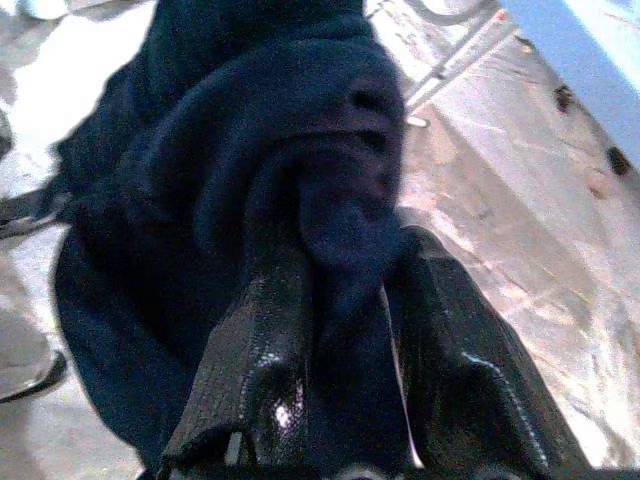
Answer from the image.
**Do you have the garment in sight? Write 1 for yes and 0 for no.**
1

